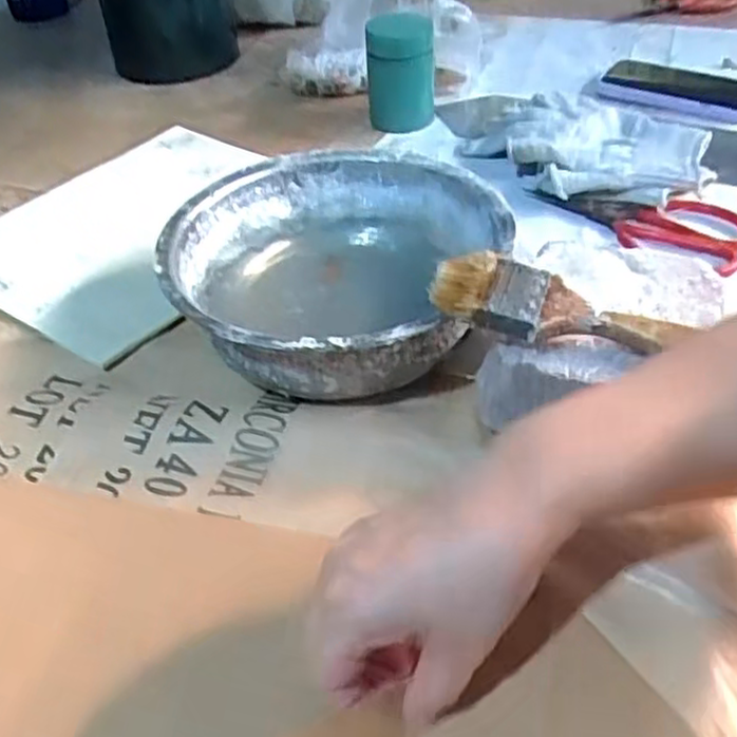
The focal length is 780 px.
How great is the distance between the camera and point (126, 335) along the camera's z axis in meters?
0.547

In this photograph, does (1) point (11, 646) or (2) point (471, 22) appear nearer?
(1) point (11, 646)

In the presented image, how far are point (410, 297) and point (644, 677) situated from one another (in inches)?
10.88

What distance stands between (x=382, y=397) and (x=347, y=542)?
176 millimetres

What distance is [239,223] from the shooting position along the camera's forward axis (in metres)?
0.564

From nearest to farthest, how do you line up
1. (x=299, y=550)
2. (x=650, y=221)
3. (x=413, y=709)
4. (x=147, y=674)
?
(x=413, y=709), (x=147, y=674), (x=299, y=550), (x=650, y=221)

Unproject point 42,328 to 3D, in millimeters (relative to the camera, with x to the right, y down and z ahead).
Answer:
(-232, -28, 559)

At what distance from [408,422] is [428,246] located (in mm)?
148

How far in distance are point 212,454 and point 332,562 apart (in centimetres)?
17.3

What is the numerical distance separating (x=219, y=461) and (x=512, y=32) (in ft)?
2.473

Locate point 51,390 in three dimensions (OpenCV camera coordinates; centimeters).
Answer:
(-20.8, 1.4, 51.3)

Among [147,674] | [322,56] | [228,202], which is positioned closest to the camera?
[147,674]

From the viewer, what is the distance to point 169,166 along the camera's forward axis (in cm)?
74.9

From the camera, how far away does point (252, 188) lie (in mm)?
568

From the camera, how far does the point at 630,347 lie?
0.405 meters

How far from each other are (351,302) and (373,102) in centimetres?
41.5

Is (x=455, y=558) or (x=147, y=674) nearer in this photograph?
(x=455, y=558)

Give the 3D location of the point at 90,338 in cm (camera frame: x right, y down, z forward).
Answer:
(-19.4, -2.1, 54.8)

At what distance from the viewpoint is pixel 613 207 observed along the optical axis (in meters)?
0.627

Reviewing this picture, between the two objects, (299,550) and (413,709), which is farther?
(299,550)

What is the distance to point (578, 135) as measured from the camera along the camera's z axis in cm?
68.1

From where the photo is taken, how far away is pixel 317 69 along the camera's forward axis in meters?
0.833

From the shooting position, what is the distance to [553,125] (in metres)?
0.682
